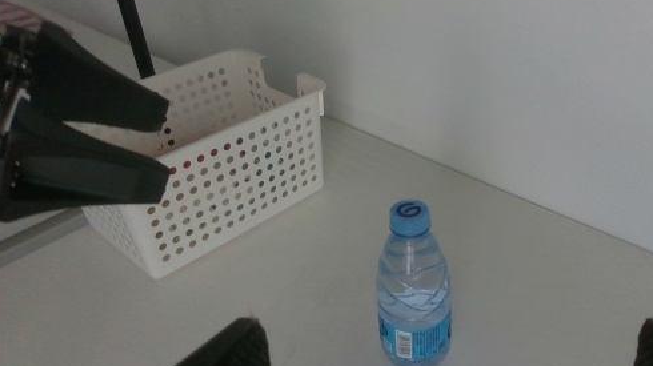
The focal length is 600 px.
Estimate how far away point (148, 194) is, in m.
0.288
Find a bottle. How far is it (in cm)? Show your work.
Pixel: (416, 289)
Edges: (376, 285), (449, 281)
Size in pixels = sqrt((449 - 376)^2 + (285 - 281)^2) = 73 px
True size ≈ 6.0 cm
Distance from the camera = focal length * true size / size in pixels = 600 * 6.0 / 73 = 49.3 cm
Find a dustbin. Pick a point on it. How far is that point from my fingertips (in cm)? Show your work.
Where the fingertips would meet: pixel (450, 363), depth ≈ 11.9 cm
Dustbin: pixel (209, 159), depth ≈ 60.9 cm
Forward = object depth - fingertip depth = 60.9 - 11.9 = 49.0 cm
Right of the fingertips ≈ -21.2 cm
Down from the fingertips ≈ -7.5 cm
Distance = sqrt(forward^2 + right^2 + down^2) = sqrt(49.0^2 + (-21.2)^2 + (-7.5)^2) = 53.9 cm
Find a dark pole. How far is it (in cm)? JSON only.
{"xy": [127, 12], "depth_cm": 70.8}
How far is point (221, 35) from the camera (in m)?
1.005
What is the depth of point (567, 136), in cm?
66.7
